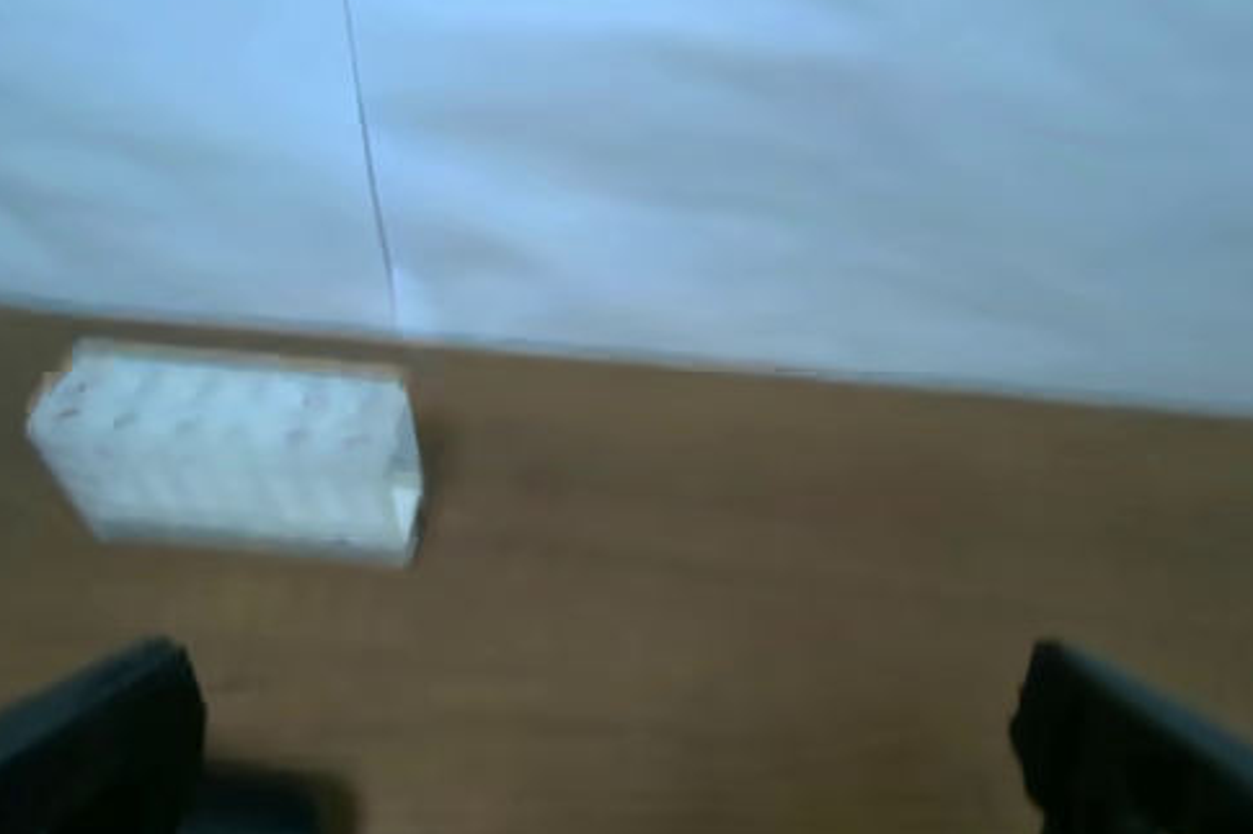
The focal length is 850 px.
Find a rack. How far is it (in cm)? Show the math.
Position in the image: (228, 450)
Edges: (28, 431), (419, 468)
Size in the image = sqrt((419 - 28)^2 + (468 - 431)^2) = 393 px
Actual size ≈ 19.1 cm
Distance from the camera = focal length * actual size / size in the image = 850 * 19.1 / 393 = 41.3 cm
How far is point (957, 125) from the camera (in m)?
0.46
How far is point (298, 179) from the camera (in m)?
0.52
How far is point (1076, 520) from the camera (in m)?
0.52
